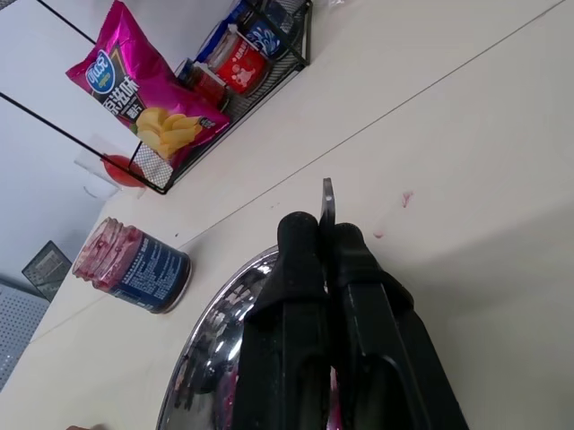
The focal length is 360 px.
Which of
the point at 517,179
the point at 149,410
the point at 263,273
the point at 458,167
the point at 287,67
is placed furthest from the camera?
the point at 287,67

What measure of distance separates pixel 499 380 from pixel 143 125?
48.1 centimetres

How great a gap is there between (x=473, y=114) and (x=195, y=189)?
33.9 centimetres

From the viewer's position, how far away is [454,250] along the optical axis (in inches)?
5.33

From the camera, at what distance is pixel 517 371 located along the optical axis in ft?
0.33

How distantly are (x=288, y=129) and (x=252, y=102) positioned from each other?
15.1 cm

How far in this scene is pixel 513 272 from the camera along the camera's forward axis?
0.379ft

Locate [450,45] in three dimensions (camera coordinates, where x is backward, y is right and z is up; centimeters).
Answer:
(-21.5, 10.3, 10.5)

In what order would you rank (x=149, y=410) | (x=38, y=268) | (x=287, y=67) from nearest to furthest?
(x=149, y=410) → (x=287, y=67) → (x=38, y=268)

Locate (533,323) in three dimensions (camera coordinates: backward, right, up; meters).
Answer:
(-0.103, 0.074, -0.032)

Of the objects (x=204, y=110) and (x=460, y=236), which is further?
(x=204, y=110)

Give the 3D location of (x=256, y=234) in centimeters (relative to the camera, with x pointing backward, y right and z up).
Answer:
(-26.9, -2.1, -1.4)

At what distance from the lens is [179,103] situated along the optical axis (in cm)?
45.3

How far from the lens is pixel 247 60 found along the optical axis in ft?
1.46

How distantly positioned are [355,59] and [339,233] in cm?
25.9

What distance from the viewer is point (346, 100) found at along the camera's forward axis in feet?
0.91

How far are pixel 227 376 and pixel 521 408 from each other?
14.5 centimetres

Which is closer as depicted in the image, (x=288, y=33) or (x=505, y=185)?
(x=505, y=185)

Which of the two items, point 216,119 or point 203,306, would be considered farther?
point 216,119

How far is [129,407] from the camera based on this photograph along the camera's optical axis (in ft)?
0.88

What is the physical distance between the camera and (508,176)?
0.14 meters

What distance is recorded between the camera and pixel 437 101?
0.643ft

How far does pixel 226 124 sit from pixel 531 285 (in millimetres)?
422
